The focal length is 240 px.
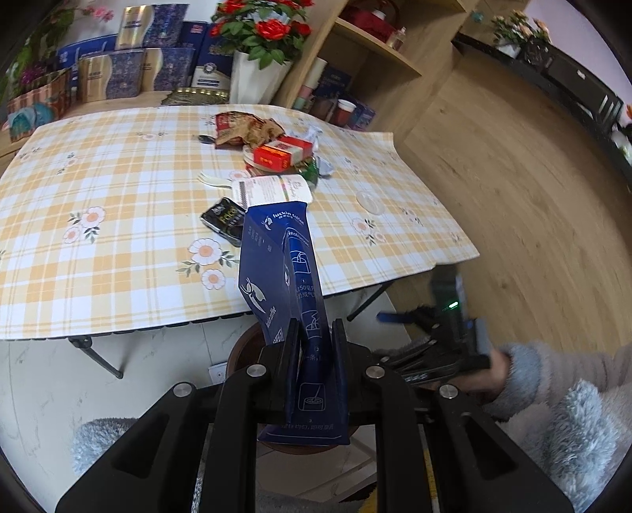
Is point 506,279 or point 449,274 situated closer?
point 449,274

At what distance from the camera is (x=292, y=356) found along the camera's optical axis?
3.34 inches

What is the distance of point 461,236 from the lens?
0.644 meters

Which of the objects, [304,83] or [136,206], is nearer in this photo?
[136,206]

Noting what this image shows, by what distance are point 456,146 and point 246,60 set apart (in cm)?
75.2

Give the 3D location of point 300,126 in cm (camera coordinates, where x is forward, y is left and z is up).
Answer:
(62.3, 4.0, 39.3)

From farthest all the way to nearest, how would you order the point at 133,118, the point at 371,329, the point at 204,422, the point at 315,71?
the point at 371,329 > the point at 315,71 > the point at 133,118 > the point at 204,422

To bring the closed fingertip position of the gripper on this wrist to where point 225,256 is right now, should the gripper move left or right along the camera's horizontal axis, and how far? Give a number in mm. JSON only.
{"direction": "left", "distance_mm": 104}

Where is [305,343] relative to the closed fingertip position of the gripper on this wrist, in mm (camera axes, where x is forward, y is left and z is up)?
(-22, 4, -3)

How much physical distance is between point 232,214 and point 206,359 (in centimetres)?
51.7

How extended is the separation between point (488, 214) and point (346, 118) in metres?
0.606

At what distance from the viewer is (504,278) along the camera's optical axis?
621 mm

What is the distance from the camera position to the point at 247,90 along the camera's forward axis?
55.1cm

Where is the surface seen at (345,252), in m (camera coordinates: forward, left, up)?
(0.365, -0.046, 0.014)

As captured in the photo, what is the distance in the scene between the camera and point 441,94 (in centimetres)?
69.4

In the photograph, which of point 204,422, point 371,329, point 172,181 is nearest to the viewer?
point 204,422

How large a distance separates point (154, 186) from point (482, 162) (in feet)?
2.988

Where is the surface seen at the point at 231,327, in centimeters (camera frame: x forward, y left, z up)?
(71.1, 25.7, -20.3)

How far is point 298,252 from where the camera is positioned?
137 millimetres

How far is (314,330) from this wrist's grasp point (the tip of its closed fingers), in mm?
19

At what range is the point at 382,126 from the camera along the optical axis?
2.771 ft

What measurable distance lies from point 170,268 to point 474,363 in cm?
33.9

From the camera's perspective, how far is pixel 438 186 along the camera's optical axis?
80.2 centimetres

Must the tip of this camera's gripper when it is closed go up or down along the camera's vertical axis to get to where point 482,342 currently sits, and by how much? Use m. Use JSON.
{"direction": "down", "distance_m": 0.049}

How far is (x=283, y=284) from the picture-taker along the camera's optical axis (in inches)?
5.50

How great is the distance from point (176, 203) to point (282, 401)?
0.308 meters

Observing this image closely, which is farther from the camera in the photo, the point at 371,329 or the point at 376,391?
the point at 371,329
